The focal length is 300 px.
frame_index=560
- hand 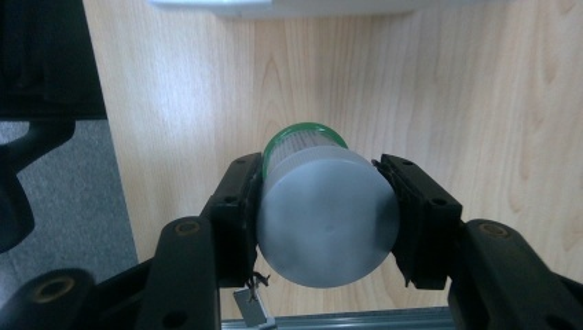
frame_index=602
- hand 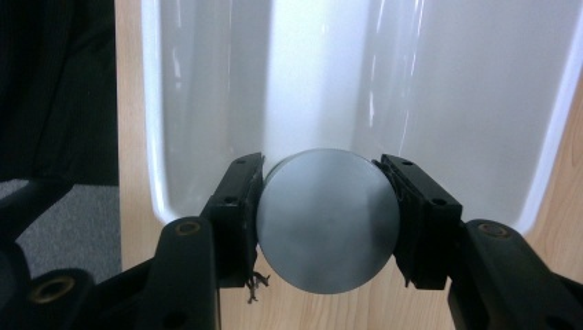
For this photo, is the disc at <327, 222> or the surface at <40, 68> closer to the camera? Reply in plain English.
Of the two, the disc at <327, 222> and the surface at <40, 68>, the one nearest the camera is the disc at <327, 222>.
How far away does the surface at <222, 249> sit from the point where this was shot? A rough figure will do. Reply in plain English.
From where the picture was taken, the surface at <222, 249> is about 76 mm away.
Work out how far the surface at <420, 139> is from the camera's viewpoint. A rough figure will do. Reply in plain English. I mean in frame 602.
The surface at <420, 139> lies at roughly 263 mm from the camera.
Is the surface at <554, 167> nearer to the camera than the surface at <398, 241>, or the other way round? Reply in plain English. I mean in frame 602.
Checking the surface at <398, 241> against the surface at <554, 167>, the one with less depth is the surface at <398, 241>.
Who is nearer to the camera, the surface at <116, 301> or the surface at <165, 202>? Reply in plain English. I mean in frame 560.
In the depth comparison of the surface at <116, 301> and the surface at <165, 202>, the closer one is the surface at <116, 301>.
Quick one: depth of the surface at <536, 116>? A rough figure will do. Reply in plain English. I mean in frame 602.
By my estimate, the surface at <536, 116> is 266 mm from the camera.
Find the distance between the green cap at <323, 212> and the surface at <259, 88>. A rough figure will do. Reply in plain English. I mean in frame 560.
A straight line from the green cap at <323, 212> to the surface at <259, 88> would be 169 mm long.
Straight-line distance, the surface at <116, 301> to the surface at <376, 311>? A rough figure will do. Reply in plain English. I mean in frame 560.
The distance from the surface at <116, 301> to the surface at <376, 311> is 301 mm.
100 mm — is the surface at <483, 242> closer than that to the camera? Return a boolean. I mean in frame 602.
True
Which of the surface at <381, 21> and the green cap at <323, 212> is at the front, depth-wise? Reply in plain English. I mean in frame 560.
Comparing the surface at <381, 21> and the green cap at <323, 212>, the smaller distance from the camera belongs to the green cap at <323, 212>.
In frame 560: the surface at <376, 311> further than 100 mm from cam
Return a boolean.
True
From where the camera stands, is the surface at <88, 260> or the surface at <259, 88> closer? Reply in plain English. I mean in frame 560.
Comparing the surface at <88, 260> with the surface at <259, 88>, the nearer to the camera is the surface at <259, 88>.
